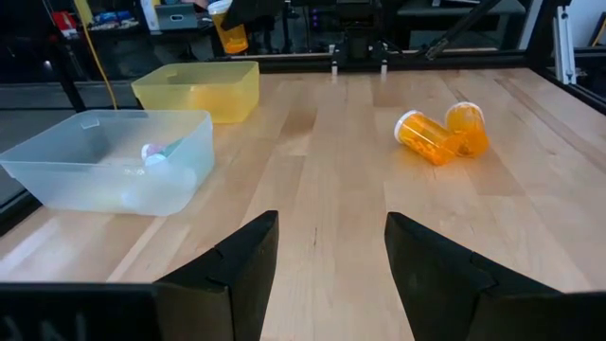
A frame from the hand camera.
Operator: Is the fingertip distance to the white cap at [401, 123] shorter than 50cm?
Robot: yes
